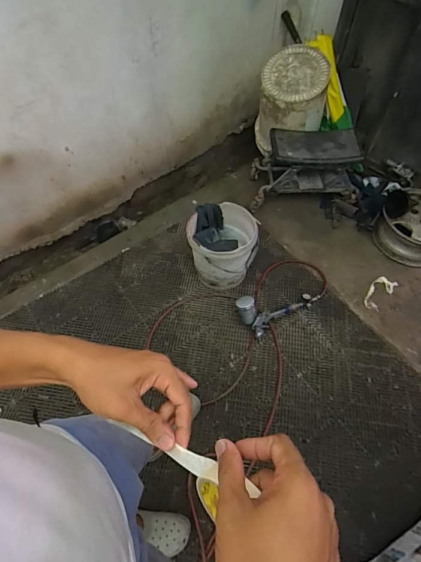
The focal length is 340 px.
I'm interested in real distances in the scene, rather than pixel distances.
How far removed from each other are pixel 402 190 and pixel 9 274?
2.091m

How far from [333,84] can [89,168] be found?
1.307 metres

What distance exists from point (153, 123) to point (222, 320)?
107.1cm

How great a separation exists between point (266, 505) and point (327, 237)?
1724 millimetres

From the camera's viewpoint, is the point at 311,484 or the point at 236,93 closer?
the point at 311,484

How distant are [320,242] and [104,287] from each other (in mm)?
1141

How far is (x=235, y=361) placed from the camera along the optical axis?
1.459 m

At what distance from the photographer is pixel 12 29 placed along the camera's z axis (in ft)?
3.699

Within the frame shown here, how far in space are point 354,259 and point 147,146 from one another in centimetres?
124.1

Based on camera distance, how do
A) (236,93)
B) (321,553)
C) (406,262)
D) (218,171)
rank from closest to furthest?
1. (321,553)
2. (406,262)
3. (236,93)
4. (218,171)

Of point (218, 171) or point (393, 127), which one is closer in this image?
point (393, 127)

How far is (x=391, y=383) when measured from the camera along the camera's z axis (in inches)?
54.50

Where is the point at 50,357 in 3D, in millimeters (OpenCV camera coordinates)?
(-157, 75, 335)

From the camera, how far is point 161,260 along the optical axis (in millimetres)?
1745

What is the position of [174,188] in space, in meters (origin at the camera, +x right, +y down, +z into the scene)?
(-0.235, -0.599, 2.203)

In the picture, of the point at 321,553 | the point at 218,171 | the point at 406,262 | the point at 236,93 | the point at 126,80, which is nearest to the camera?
the point at 321,553

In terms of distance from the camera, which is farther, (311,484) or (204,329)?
(204,329)

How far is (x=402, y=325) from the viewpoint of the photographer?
1519 millimetres

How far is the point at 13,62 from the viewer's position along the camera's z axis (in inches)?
47.67

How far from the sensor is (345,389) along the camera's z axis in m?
1.382

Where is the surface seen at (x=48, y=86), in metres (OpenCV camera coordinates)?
(-0.637, -0.765, 1.339)

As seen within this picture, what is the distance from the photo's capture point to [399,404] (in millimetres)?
1342

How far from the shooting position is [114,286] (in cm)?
168.7
